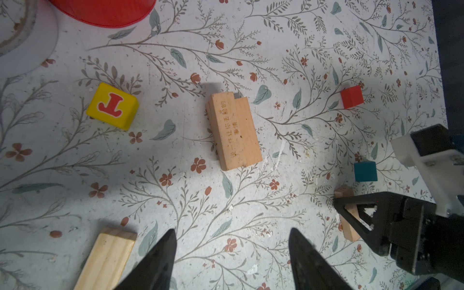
**If I stand where the camera is, which way do I move my hand to go from the red letter to the red block at pixel (351, 95), left or right?
[A] left
[B] right**
[B]

**If only the left half of the picture were blacked out, would the red letter be mostly blacked out too?
[A] yes
[B] no**
[A]

**Going by the picture, should the red block at pixel (351, 95) be shifted left or right to make it less off-centre?
[A] left
[B] right**
[A]

**If the camera focused exactly on the red letter, would the red block at pixel (351, 95) be blurred because it lies behind the focus or in front of the focus?
[A] behind the focus
[B] in front of the focus**
[A]

